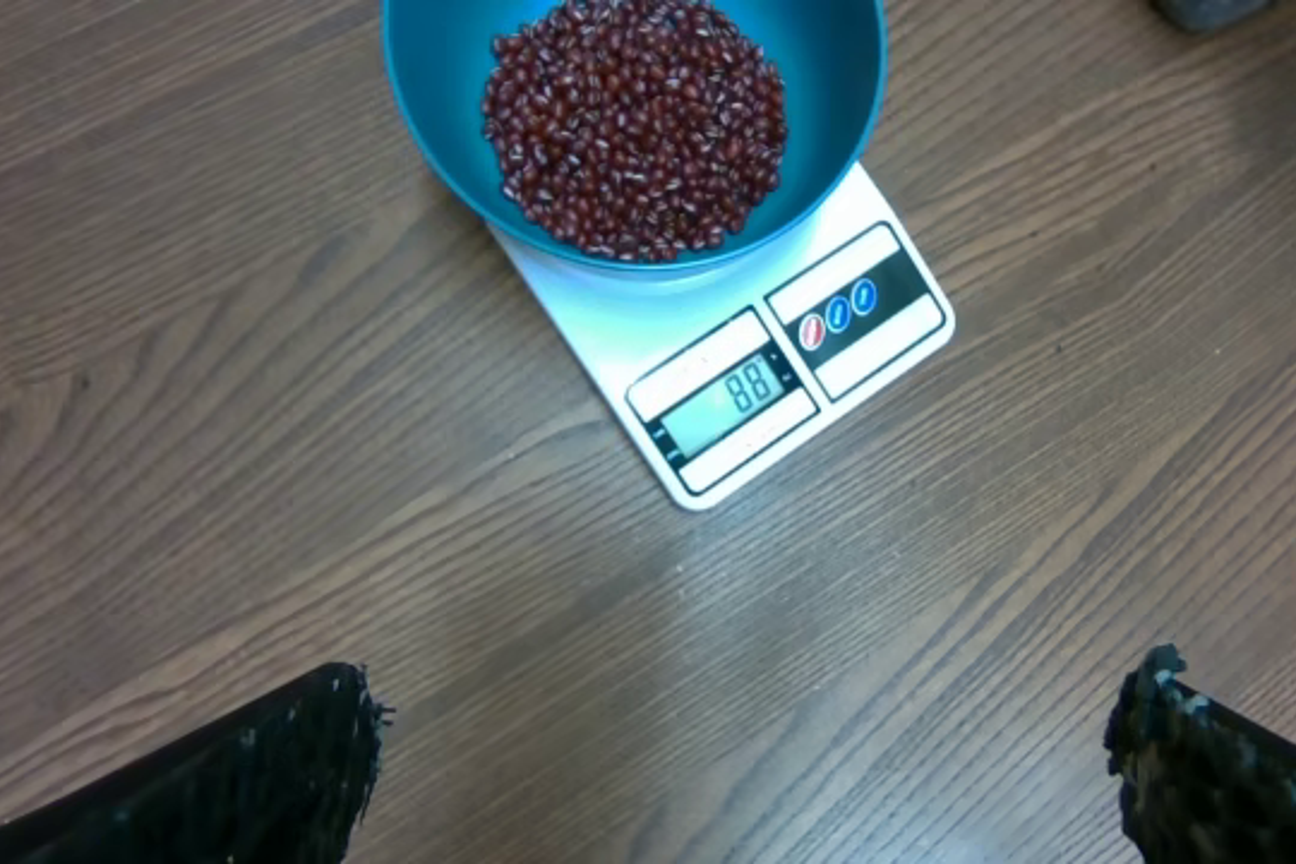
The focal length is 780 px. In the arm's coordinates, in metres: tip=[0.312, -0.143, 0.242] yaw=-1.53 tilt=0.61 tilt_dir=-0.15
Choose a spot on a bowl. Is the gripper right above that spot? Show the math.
Bowl: at (442, 121)
Spot straight below the gripper: (678, 589)
Gap right in the image ≈ -0.089 m
Gap up in the image ≈ 0.167 m
Image right, in the arm's axes = (cos(yaw), sin(yaw)) = (cos(-1.53), sin(-1.53)) = (0.041, -0.999)
Image up, in the arm's axes = (-sin(yaw), cos(yaw)) = (0.999, 0.041)
Move = gap right · image right + gap up · image up = -0.089 · (0.041, -0.999) + 0.167 · (0.999, 0.041) = (0.163, 0.096) m
Goal = tip + move = (0.312, -0.143) + (0.163, 0.096) = (0.475, -0.047) m
Distance to move = √(0.163² + 0.096²) = 0.189 m
Lined up (within 0.02 m)? 0.189 ≥ 0.02, so no
